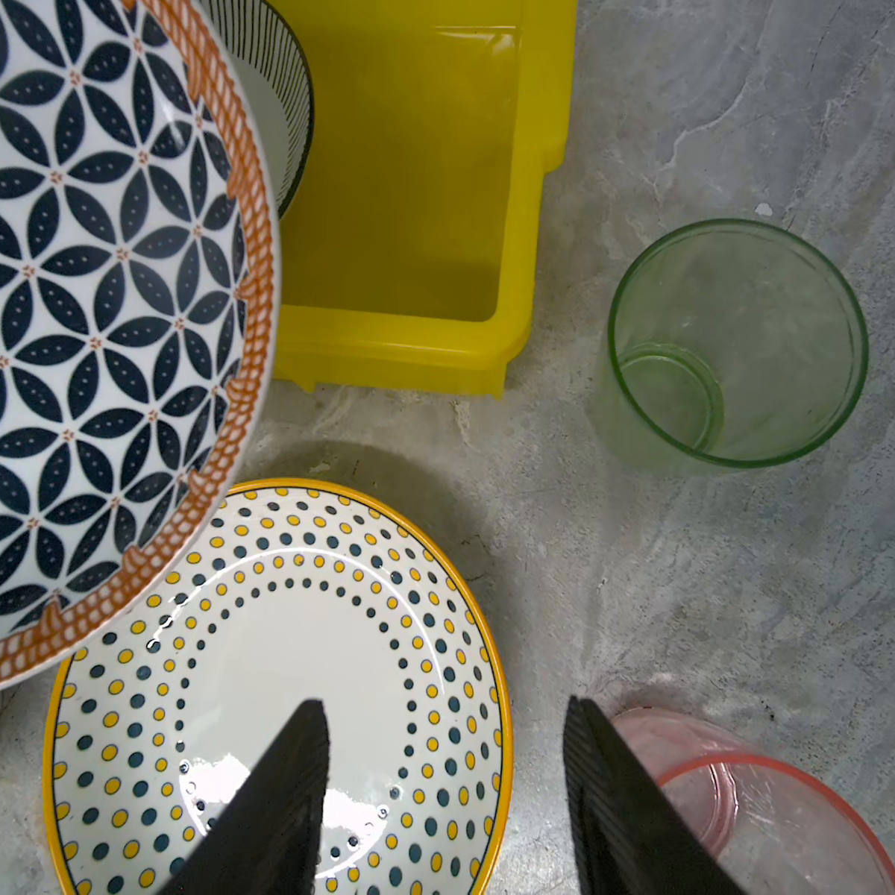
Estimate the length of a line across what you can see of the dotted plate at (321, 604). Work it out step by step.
Physical size ~ 20.0 cm
Opposite edges: (56, 687), (505, 687)
Size in the image = 505 - 56 = 449 px
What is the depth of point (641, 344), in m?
0.256
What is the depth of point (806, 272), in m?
0.177
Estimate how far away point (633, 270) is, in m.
0.177
